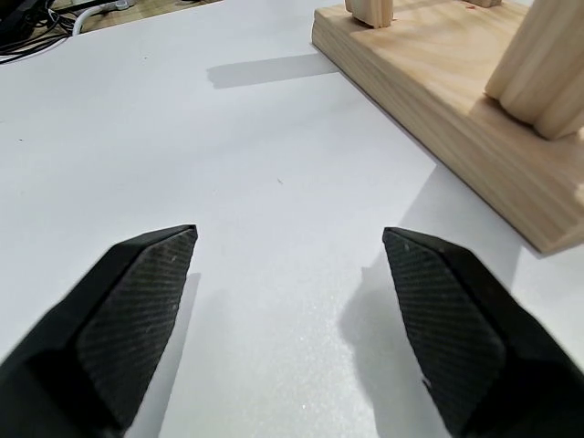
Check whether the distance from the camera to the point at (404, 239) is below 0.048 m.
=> No
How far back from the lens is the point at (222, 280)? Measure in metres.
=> 0.112
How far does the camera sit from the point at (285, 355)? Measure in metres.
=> 0.093
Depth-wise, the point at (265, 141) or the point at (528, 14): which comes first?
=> point at (528, 14)
